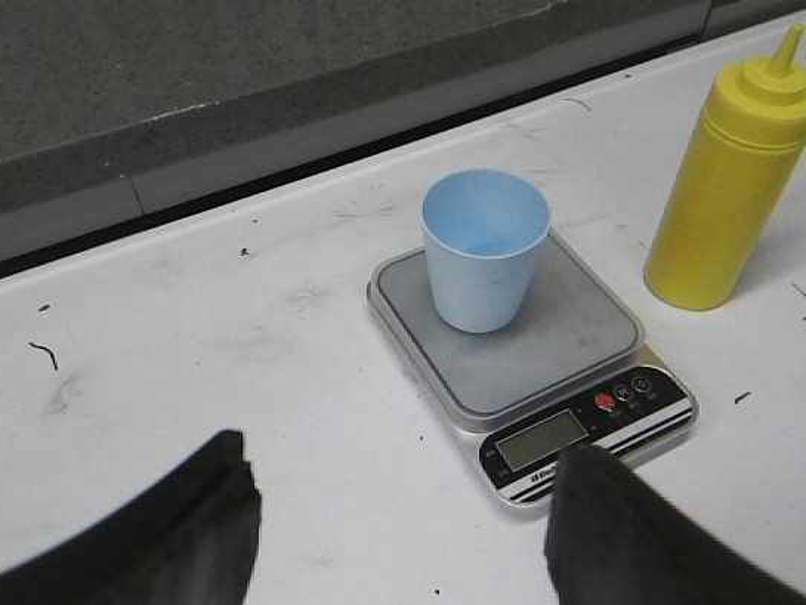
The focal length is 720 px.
(1) If you cut out the cup and the bottle near x=762, y=107 and pasted them in a row keeping their left-to-right order, which would be leftmost, the cup or the bottle near x=762, y=107?
Solution: the cup
(2) If the arm must approach the bottle near x=762, y=107 from the side without crossing over the cup in the image, should it come from the left or right?
Solution: right
